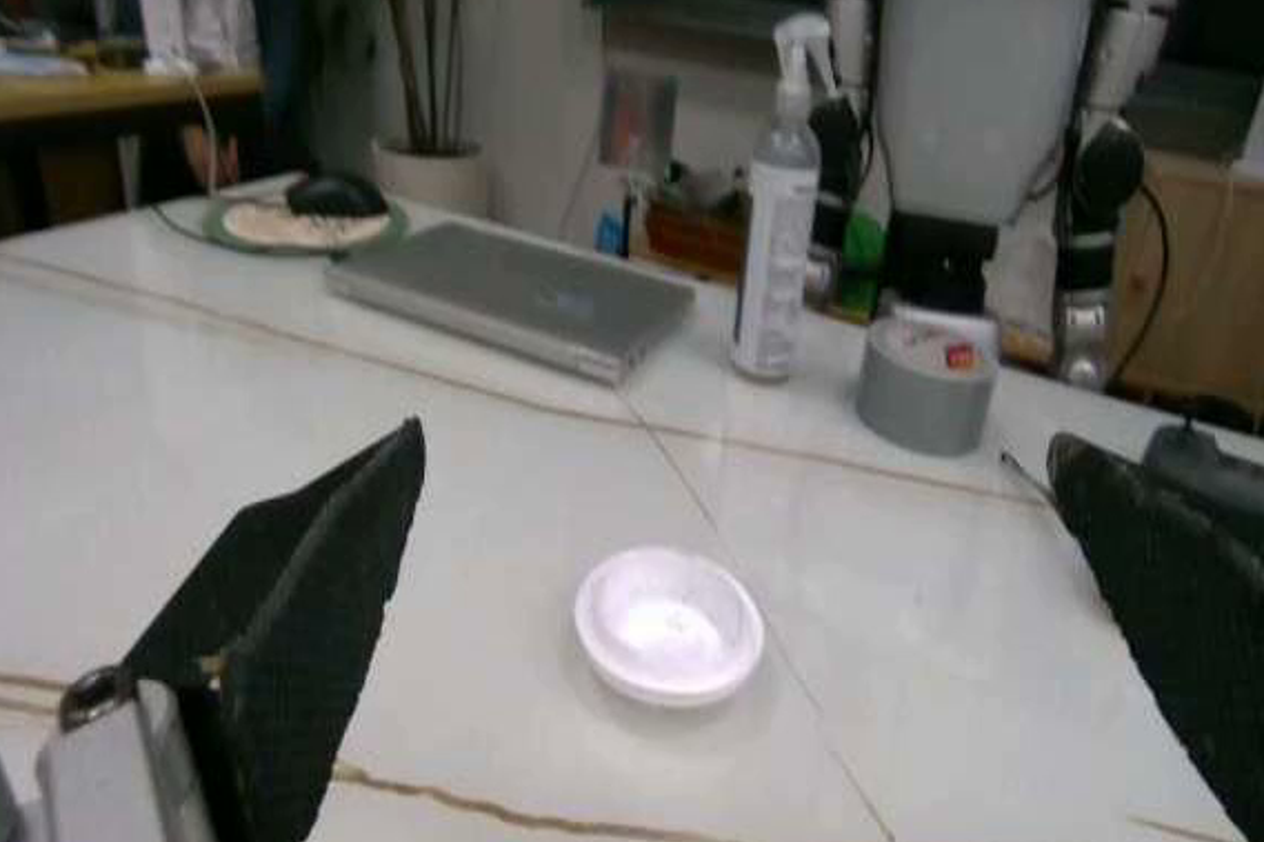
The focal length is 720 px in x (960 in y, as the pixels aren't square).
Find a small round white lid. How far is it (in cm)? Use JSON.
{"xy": [667, 625], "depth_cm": 37.9}
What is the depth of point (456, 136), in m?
2.65
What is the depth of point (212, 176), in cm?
161.5
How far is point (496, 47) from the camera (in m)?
2.59
